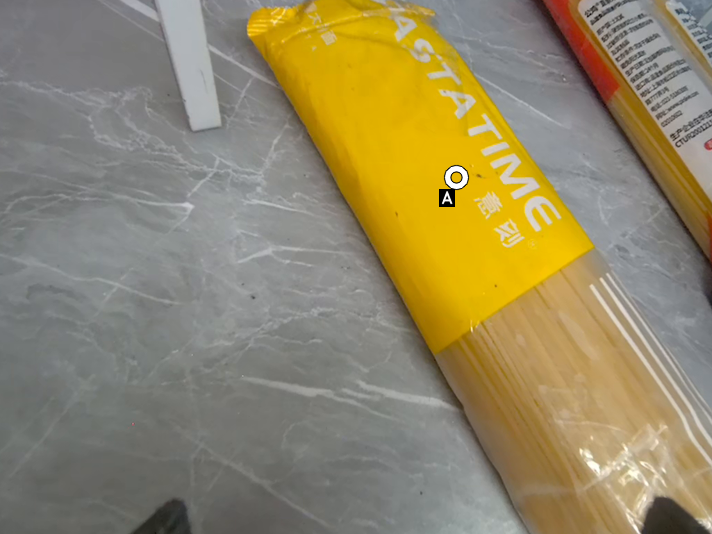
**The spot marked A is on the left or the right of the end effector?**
right

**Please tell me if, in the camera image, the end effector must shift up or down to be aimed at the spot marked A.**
up

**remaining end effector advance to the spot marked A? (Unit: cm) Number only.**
11.4

